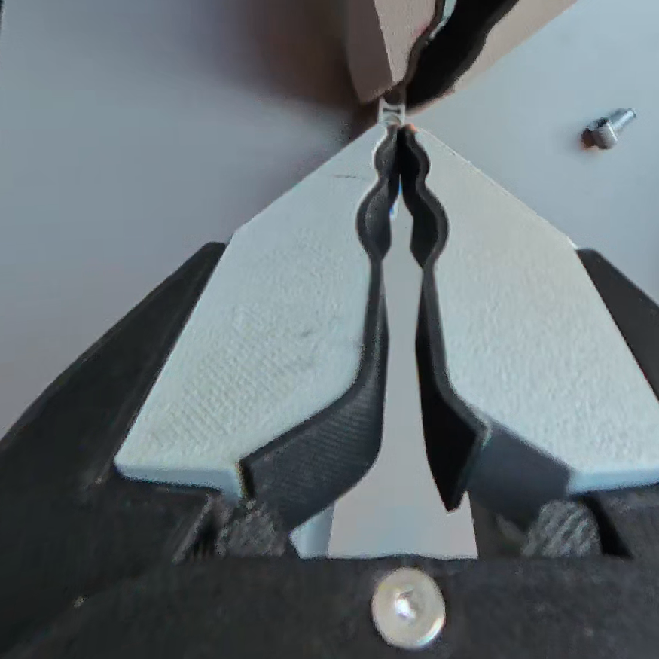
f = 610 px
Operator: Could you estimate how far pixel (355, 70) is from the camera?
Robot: Around 15 centimeters.
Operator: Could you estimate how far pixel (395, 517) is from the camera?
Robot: Around 24 centimeters.
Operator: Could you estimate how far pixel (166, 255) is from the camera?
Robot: Around 18 centimeters.
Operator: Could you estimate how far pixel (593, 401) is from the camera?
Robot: Around 7 centimeters.
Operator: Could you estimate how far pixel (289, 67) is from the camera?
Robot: Around 16 centimeters.
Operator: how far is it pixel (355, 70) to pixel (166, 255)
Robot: Around 8 centimeters.
